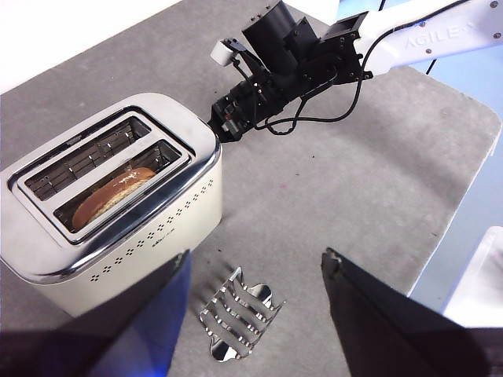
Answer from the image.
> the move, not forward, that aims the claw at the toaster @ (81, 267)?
left 0.164 m, down 0.114 m
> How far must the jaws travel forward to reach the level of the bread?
0.251 m
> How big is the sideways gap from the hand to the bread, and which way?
left 0.146 m
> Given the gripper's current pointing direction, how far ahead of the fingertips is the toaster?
0.173 m
